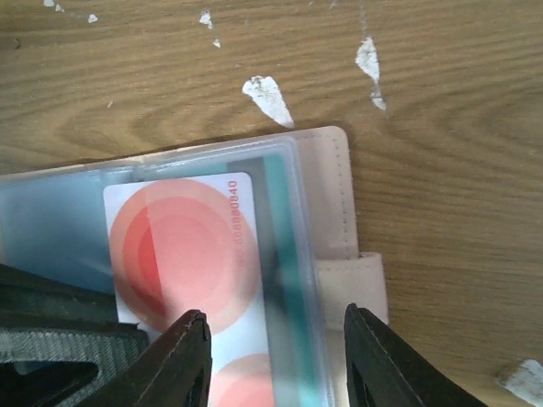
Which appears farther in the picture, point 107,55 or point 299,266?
point 107,55

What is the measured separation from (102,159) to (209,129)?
4.8 centimetres

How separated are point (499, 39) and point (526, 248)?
60 millimetres

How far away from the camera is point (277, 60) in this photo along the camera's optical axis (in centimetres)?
12.0

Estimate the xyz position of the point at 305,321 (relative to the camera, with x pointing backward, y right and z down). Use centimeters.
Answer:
(-11.2, 1.1, 3.7)

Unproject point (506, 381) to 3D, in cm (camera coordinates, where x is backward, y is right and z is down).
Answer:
(-10.5, 7.0, 5.3)

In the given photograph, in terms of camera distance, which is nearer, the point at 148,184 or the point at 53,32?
the point at 148,184

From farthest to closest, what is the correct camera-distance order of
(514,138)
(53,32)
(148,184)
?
(53,32), (148,184), (514,138)

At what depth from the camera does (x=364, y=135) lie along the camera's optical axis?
0.113 metres

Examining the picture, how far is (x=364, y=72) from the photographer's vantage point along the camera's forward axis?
0.112 m

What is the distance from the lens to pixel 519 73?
0.326ft

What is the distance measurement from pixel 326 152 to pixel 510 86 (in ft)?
0.179

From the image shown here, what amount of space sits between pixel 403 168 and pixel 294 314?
5.7 cm

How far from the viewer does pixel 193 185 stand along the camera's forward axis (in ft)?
0.385

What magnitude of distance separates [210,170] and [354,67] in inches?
2.20

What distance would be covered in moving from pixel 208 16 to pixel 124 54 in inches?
1.44

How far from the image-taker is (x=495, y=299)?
0.104 meters

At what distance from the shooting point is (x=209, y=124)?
0.422ft

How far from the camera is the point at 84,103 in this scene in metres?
0.144

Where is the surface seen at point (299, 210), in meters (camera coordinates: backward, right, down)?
(-0.110, 0.008, 0.002)

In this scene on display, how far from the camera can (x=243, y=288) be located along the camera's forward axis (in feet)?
0.376

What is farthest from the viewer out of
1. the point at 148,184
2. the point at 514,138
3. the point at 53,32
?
the point at 53,32
